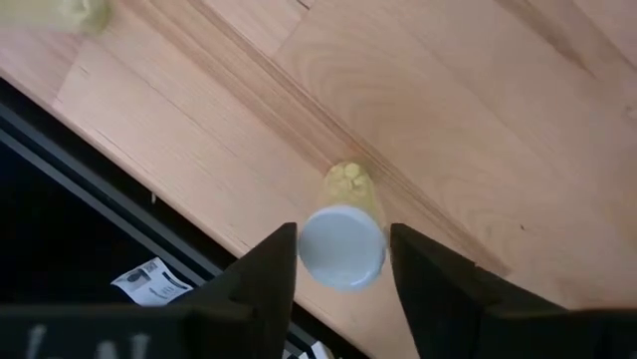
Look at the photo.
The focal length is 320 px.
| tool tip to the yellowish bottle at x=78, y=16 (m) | 0.146 |
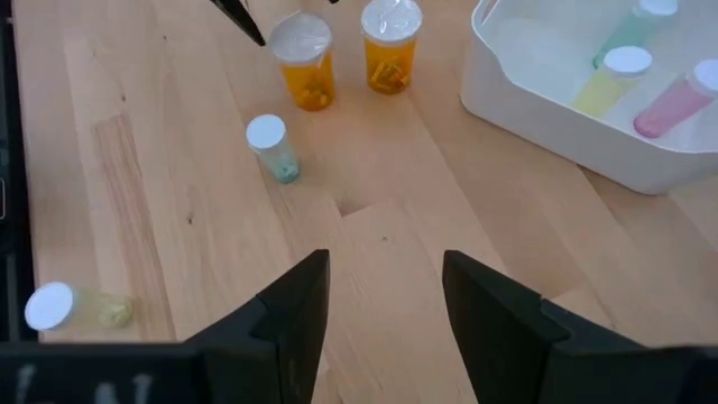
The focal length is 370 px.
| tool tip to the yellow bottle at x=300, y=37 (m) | 0.213 |
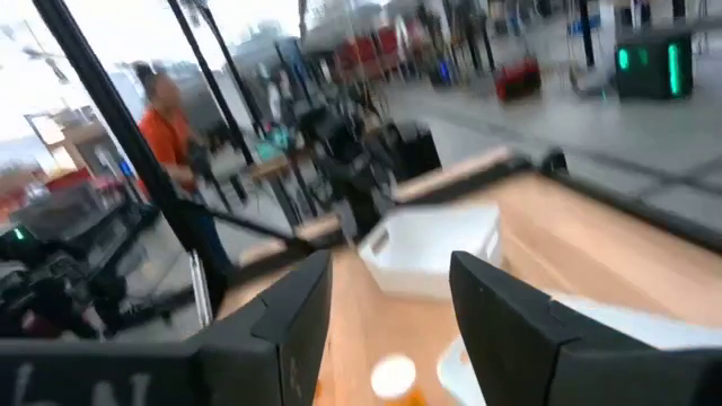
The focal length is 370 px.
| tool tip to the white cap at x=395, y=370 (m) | 0.292 |
